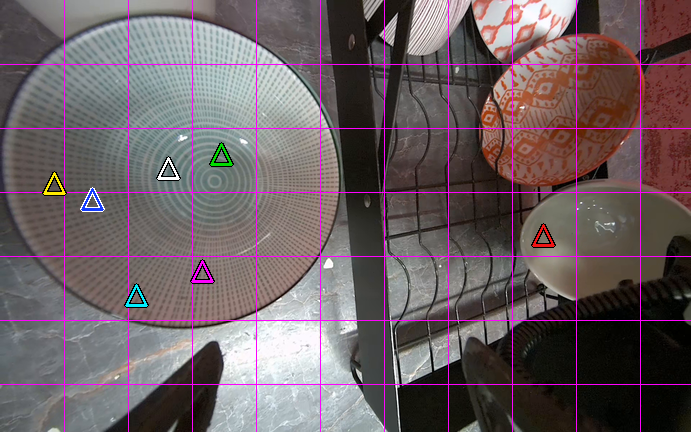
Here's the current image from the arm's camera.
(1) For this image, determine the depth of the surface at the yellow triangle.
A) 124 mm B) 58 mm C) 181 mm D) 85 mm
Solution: D
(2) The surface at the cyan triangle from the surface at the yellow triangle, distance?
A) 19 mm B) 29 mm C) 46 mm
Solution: C
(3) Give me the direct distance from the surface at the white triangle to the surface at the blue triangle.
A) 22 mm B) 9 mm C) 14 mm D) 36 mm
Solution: D
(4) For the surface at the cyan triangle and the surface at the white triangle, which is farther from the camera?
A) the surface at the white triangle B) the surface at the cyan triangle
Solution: A
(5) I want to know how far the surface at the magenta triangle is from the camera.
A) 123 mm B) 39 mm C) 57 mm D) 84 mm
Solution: A
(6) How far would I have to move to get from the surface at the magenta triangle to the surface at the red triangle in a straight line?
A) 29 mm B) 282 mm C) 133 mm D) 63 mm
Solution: B
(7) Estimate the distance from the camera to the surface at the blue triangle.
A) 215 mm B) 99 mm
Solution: B
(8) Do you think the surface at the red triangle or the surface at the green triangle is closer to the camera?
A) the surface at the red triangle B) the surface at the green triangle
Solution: B
